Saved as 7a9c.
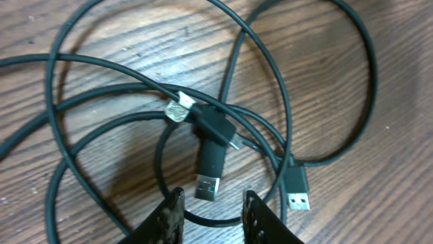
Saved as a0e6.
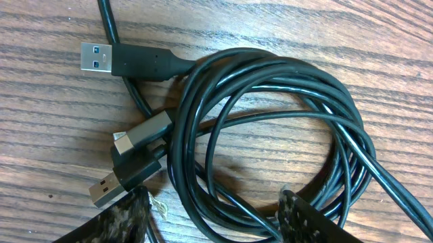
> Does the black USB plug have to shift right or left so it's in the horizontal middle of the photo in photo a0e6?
right
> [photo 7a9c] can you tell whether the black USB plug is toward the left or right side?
right
